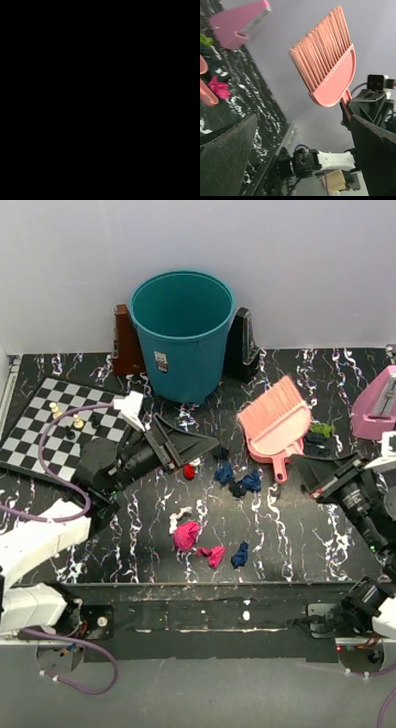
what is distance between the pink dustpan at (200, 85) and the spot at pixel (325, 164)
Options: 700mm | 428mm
428mm
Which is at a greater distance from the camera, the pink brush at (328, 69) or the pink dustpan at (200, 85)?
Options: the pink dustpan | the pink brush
the pink dustpan
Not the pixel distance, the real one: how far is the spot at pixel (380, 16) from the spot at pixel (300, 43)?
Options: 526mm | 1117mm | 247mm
526mm
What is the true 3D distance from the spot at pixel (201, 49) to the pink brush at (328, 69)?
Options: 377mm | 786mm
377mm
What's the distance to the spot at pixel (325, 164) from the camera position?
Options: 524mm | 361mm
524mm
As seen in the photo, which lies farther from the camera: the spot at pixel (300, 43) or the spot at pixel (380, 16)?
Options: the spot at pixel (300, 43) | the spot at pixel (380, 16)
the spot at pixel (380, 16)
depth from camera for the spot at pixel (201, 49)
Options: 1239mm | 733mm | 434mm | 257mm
434mm
